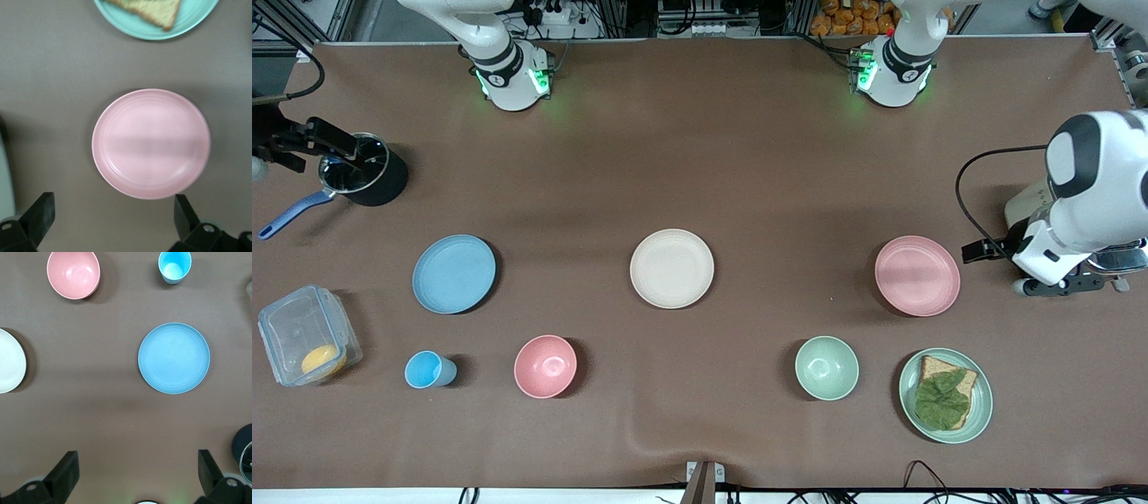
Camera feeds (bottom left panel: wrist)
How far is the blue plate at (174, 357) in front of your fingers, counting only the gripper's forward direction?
434 millimeters.
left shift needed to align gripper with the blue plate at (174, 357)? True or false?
False.
